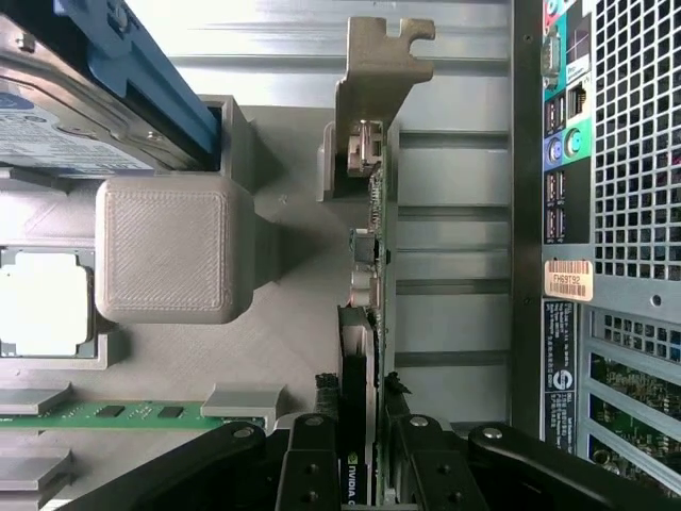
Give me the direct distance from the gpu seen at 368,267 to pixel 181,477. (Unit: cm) Estimated: 9.0 centimetres.
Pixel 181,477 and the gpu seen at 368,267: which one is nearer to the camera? Pixel 181,477.
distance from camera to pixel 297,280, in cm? Roughly 22.2 centimetres from the viewpoint.
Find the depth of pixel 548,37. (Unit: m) Pixel 548,37 sits about 0.202 metres away.
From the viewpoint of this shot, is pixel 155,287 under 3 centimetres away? No
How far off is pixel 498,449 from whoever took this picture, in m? 0.092 metres.
